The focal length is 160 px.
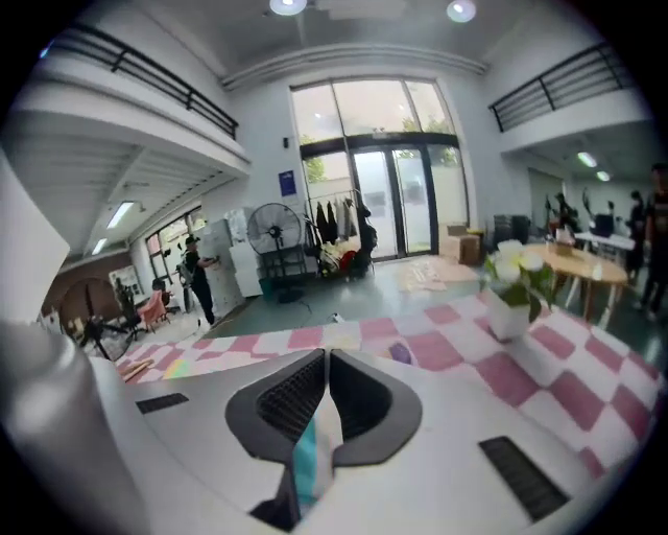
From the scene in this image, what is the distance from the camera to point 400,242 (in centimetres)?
309.4

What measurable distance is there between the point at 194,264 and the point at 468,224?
5437 mm

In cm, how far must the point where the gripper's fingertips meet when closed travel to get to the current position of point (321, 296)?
218.6

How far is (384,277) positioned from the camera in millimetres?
2457

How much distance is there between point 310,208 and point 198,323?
9.852 ft

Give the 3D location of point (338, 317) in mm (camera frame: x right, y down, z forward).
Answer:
(101, 463, 1623)

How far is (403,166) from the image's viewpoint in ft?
8.756

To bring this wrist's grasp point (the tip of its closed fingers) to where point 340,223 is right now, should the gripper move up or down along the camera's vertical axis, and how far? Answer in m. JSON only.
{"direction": "up", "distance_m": 0.888}

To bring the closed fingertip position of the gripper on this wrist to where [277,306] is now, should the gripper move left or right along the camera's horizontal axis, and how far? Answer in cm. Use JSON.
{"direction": "left", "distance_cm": 76.0}

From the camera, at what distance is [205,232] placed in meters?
2.562

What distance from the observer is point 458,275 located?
6.334ft

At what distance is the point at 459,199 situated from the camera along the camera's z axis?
8.872 feet

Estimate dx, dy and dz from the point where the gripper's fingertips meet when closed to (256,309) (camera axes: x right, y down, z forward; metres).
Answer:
(-1.108, 0.505, 2.145)

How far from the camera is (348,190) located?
9.351 feet

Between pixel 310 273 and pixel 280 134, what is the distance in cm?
282.6

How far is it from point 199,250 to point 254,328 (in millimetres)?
2260

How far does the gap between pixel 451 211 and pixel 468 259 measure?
127.7 cm

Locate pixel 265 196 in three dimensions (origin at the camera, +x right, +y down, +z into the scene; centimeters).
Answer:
(-121.5, -146.2, 271.9)

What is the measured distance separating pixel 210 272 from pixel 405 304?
350.6 cm

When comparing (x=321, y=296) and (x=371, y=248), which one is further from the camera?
(x=371, y=248)

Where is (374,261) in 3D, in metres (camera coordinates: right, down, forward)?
(0.949, -0.243, 3.232)

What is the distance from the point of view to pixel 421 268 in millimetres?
2492

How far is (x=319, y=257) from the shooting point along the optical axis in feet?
9.053

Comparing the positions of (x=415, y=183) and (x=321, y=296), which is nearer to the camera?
(x=321, y=296)

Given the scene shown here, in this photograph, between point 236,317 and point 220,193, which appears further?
point 220,193
